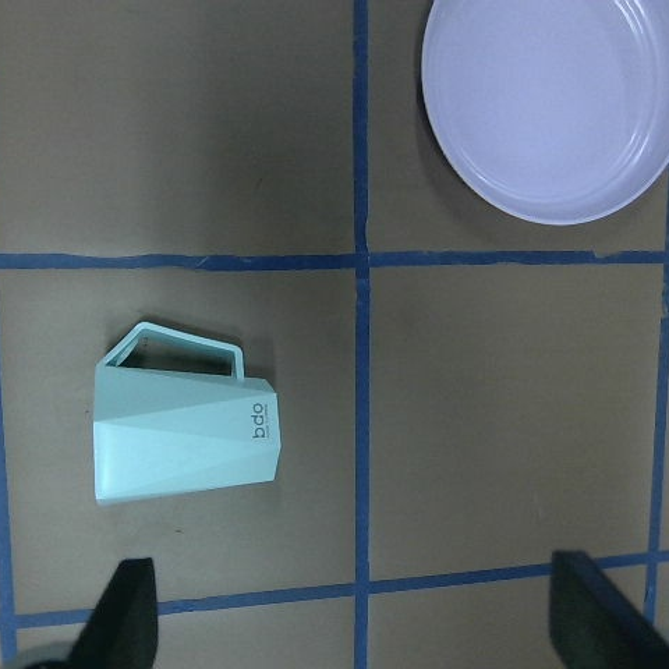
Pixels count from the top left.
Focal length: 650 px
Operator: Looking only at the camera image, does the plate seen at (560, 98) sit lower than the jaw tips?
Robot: No.
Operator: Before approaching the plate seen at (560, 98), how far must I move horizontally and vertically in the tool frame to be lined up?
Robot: Right by 16.8 centimetres, up by 19.0 centimetres.
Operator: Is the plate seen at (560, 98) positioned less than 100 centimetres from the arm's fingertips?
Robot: Yes.
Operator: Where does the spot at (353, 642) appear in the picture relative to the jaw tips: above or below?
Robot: Below.
